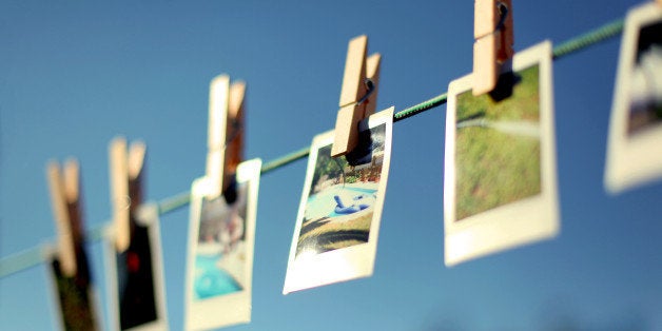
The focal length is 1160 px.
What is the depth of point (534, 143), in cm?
50.7
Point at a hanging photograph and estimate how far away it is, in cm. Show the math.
Location: (501, 161)
Endpoints: (484, 254), (520, 52)
Span in the image = √((520 − 484)² + (254 − 52)²) = 205 px
Real span ≈ 9.2 cm
Distance = focal length × real span / span in the image = 1160 × 9.2 / 205 = 52.1 cm
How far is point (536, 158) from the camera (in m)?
0.503
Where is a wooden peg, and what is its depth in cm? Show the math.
Location: (217, 130)
Endpoints: (213, 196), (219, 75)
Span in the image = √((219 − 213)² + (196 − 75)²) = 121 px
Real span ≈ 7.2 cm
Distance = focal length × real span / span in the image = 1160 × 7.2 / 121 = 69.0 cm
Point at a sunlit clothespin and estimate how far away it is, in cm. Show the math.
Location: (355, 94)
Endpoints: (344, 154), (367, 37)
Span in the image = √((367 − 344)² + (154 − 37)²) = 119 px
Real span ≈ 6.4 cm
Distance = focal length × real span / span in the image = 1160 × 6.4 / 119 = 62.4 cm
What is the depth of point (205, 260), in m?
0.683
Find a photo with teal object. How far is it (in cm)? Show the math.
Location: (343, 196)
Endpoints: (315, 253), (377, 125)
Span in the image = √((377 − 315)² + (253 − 125)²) = 142 px
Real span ≈ 7.3 cm
Distance = focal length × real span / span in the image = 1160 × 7.3 / 142 = 59.6 cm
